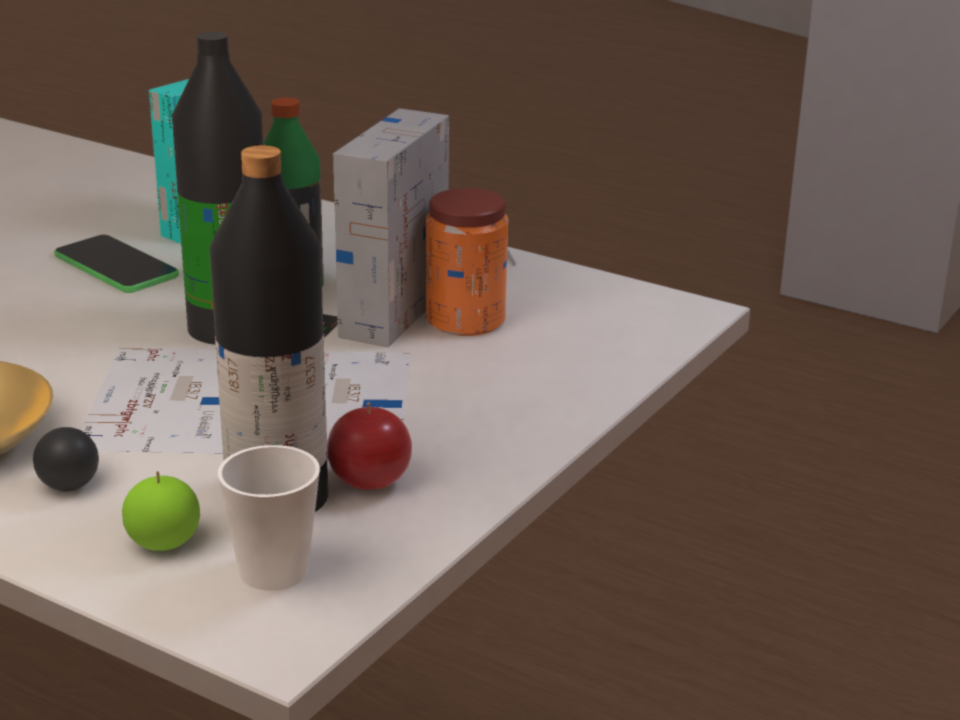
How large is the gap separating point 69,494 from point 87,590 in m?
0.149

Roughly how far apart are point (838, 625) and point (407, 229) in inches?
41.49

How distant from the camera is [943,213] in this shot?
3.095m

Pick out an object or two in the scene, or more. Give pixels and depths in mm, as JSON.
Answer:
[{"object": "phone", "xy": [116, 263], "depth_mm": 1785}, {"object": "bottle", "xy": [269, 319], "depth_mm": 1237}]

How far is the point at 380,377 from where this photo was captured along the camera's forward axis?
5.123 feet

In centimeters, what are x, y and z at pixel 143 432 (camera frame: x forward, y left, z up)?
(145.5, 31.1, -6.7)

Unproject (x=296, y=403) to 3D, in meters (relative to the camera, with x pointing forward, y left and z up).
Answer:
(1.279, 0.149, -0.035)

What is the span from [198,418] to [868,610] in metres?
1.243

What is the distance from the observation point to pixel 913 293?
10.472 feet

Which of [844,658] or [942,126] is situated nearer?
[844,658]

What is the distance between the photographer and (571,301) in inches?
68.21

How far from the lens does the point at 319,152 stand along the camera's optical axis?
4132mm

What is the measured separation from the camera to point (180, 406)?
4.924ft

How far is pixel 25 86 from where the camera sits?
4.610 metres

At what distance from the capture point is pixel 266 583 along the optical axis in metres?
1.230

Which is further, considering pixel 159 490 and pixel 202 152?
pixel 202 152

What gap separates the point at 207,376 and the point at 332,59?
11.473 feet

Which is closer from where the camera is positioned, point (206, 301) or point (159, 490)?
point (159, 490)
